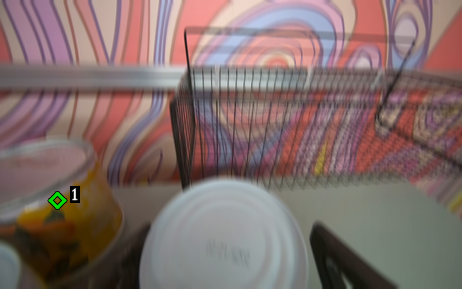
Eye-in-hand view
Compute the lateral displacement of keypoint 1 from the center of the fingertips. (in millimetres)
left: 96
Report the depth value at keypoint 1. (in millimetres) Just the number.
90
